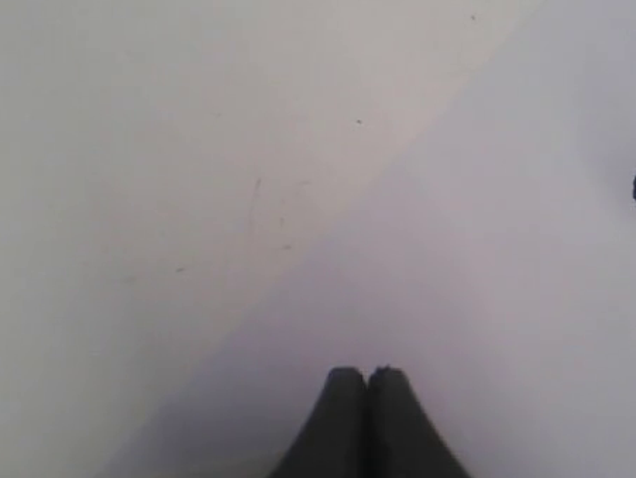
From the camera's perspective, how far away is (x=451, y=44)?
0.639 feet

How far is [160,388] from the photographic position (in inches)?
5.03

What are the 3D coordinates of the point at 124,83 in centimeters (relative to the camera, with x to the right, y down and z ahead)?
(-4.2, -3.4, 15.5)

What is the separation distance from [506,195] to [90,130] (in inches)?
3.94

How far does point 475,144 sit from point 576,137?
3.4 centimetres

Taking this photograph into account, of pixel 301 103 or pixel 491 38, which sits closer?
pixel 301 103

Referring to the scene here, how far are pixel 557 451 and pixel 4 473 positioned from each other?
0.106 metres

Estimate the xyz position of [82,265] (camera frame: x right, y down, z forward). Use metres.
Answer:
(-0.044, 0.005, 0.134)

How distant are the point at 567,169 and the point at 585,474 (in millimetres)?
81

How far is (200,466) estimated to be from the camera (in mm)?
124

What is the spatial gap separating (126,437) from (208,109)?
7.4 cm

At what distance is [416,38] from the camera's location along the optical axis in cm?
19.1

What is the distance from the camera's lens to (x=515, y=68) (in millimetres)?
199

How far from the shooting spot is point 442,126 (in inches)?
7.09

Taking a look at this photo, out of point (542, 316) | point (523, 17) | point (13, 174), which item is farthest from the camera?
point (523, 17)

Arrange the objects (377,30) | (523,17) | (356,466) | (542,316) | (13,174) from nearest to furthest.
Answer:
(356,466), (13,174), (542,316), (377,30), (523,17)

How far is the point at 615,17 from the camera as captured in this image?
22.3cm

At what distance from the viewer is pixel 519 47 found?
20.3 centimetres

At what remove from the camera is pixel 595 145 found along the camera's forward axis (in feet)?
0.636

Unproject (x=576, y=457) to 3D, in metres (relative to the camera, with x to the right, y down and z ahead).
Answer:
(0.056, 0.047, 0.148)

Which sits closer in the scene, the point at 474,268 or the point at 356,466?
the point at 356,466

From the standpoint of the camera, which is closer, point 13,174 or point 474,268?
point 13,174

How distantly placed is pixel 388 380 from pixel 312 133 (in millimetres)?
74
